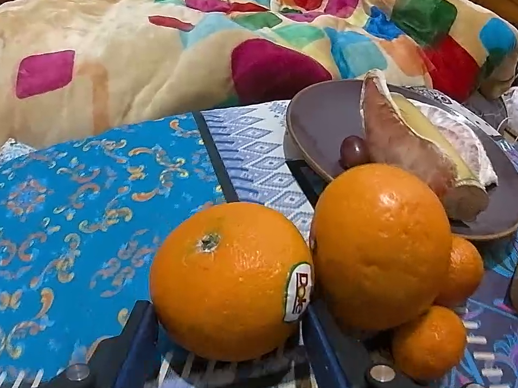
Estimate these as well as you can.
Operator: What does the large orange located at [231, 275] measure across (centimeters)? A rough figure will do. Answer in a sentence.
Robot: It measures about 6 cm.
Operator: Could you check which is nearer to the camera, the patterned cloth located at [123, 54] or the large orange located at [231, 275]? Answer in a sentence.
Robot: I'd say the large orange.
